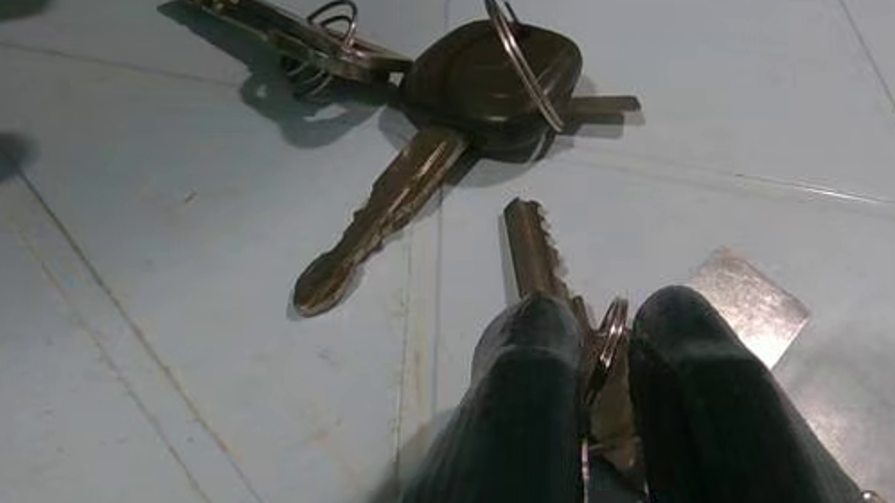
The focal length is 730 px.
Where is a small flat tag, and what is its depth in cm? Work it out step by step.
Location: (748, 299)
Endpoints: (708, 258), (792, 342)
Size in pixels = √((792 - 708)² + (342 - 258)²) = 119 px
Actual size ≈ 2.1 cm
Depth = focal length × actual size / size in pixels = 730 × 2.1 / 119 = 12.9 cm
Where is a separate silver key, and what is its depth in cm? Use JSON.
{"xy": [532, 245], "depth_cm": 12.7}
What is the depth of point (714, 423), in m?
0.070
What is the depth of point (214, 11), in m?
0.147
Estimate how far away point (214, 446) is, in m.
0.099
